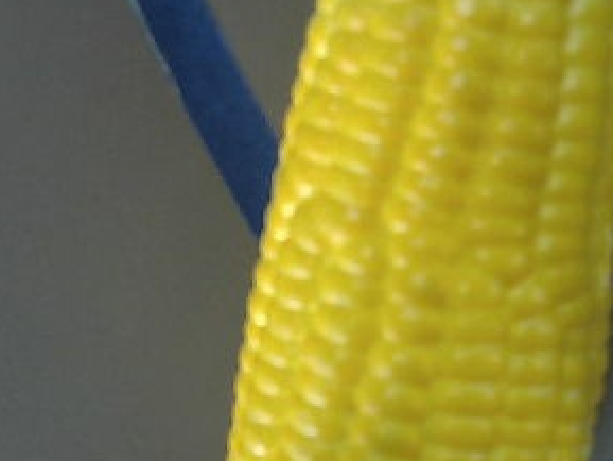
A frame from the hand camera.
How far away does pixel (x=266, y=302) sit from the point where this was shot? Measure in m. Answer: ~0.13 meters
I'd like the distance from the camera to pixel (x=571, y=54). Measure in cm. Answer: ~12 centimeters
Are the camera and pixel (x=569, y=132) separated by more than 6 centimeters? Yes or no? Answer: Yes
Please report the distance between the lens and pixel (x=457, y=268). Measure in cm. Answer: ~12 centimeters
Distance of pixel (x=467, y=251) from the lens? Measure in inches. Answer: ~5 inches
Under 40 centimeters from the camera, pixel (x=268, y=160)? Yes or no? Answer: Yes
